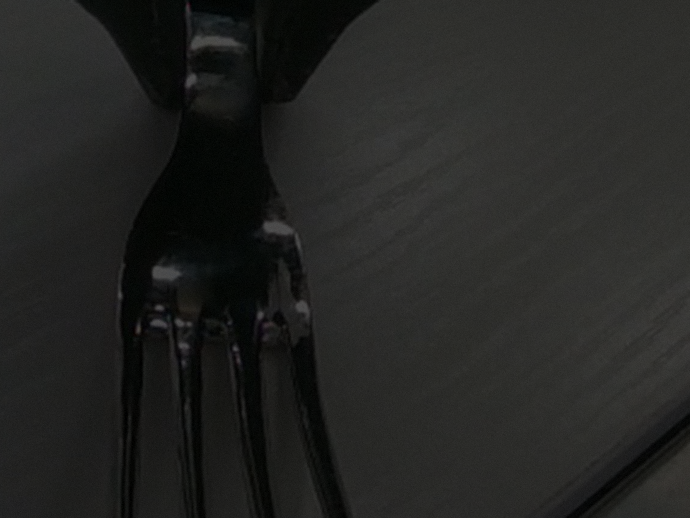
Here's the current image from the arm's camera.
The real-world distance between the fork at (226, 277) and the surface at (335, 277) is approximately 18 millimeters.
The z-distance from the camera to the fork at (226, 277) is 113 millimeters.
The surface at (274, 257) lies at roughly 116 millimeters from the camera.
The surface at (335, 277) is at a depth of 125 millimeters.
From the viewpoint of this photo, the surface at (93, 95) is 137 millimeters away.
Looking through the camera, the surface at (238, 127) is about 124 millimeters away.
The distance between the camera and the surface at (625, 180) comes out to 153 millimeters.
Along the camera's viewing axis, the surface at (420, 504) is 106 millimeters out.
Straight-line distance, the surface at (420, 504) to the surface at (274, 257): 33 millimeters.
